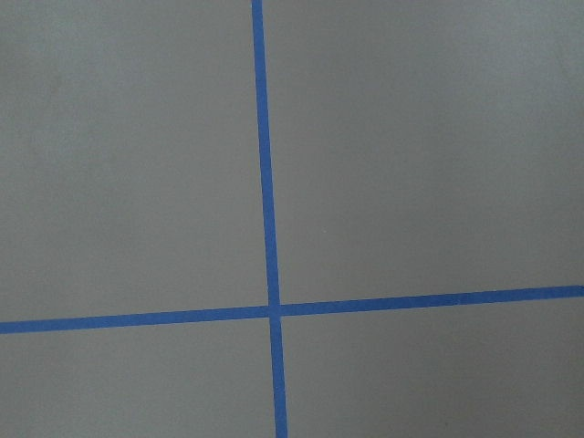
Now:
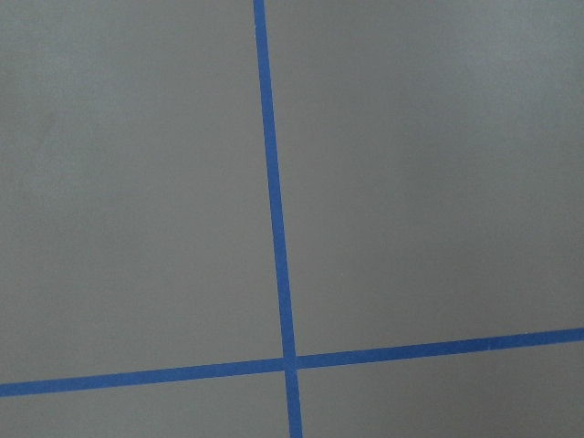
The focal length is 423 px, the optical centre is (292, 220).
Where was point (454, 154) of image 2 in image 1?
[491, 101]
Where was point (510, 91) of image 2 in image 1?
[550, 42]
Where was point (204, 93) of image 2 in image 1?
[252, 35]
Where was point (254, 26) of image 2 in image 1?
out of view
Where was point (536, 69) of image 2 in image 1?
[576, 21]
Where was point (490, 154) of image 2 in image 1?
[526, 102]
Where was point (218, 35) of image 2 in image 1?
out of view
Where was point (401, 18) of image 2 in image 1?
out of view
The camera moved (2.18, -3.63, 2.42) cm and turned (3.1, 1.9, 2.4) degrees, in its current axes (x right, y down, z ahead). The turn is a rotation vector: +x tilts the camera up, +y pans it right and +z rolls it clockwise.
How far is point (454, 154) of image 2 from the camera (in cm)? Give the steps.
In image 1: (491, 101)
Lens distortion: small
Corrected for the turn = (491, 101) rotated by (-3.1, -1.9, -2.4) degrees = (467, 119)
Shift in y = 119 − 154 = -35 px
Pixels from centre = 119 − 220 = -101 px
Depth = (focal length × move down − pixels from centre × move ahead) / shift = (423 × (-3.63) − (-101) × 2.42) / (-35) = (-1535.49 − (-244.42)) / (-35) = -1291.07 / (-35) = 36.9 cm
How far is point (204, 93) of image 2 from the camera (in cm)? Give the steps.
In image 1: (252, 35)
Lens distortion: small
Corrected for the turn = (252, 35) rotated by (-3.1, -1.9, -2.4) degrees = (232, 63)
Shift in y = 63 − 93 = -30 px
Pixels from centre = 63 − 220 = -157 px
Depth = (focal length × move down − pixels from centre × move ahead) / shift = (423 × (-3.63) − (-157) × 2.42) / (-30) = (-1535.49 − (-379.94)) / (-30) = -1155.55 / (-30) = 38.5 cm
